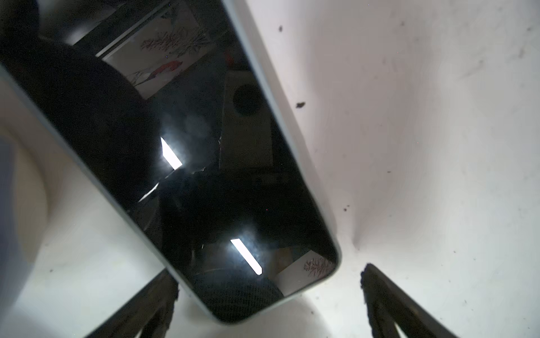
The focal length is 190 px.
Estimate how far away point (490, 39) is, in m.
0.083
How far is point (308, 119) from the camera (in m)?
0.084
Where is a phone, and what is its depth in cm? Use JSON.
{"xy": [162, 99], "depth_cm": 6.8}
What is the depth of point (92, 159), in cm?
6.9
